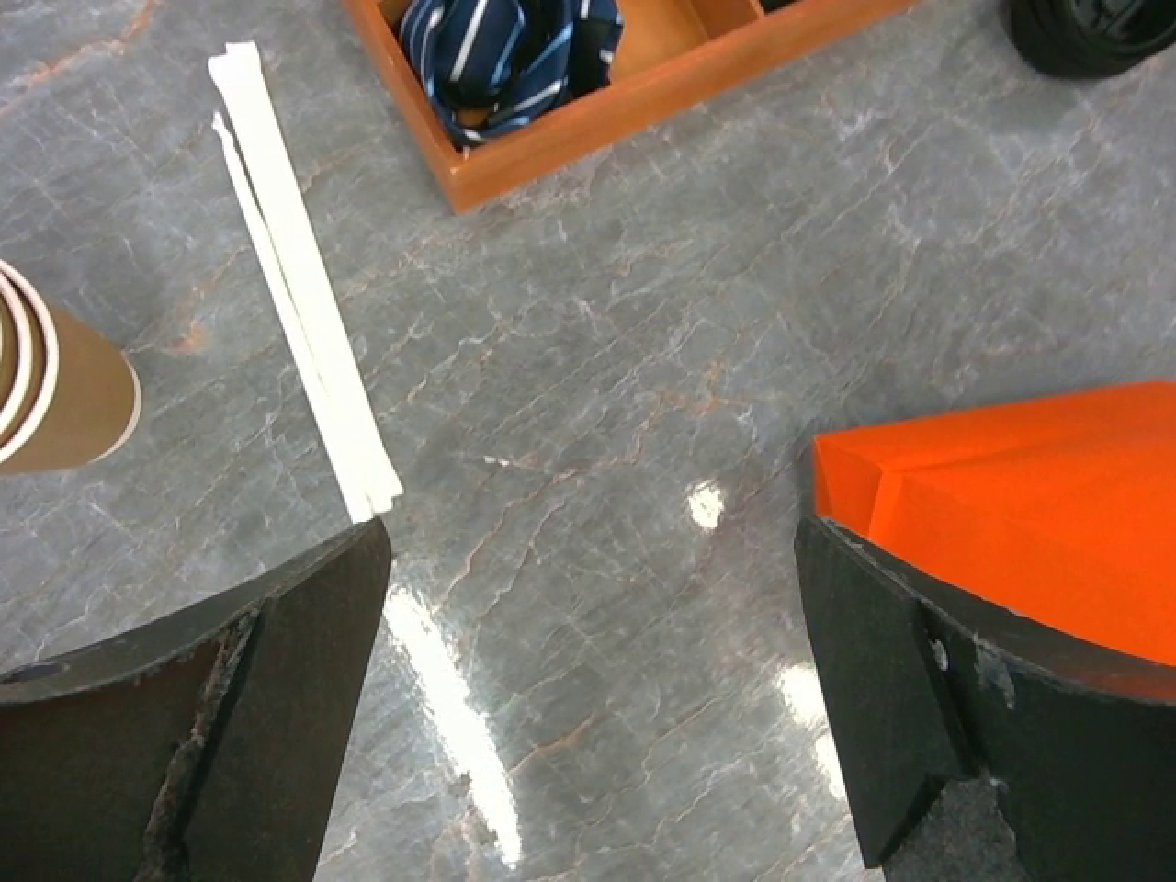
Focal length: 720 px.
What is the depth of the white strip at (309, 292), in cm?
36.2
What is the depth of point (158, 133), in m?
0.351
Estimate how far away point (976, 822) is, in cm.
7.9
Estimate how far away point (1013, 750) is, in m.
0.072
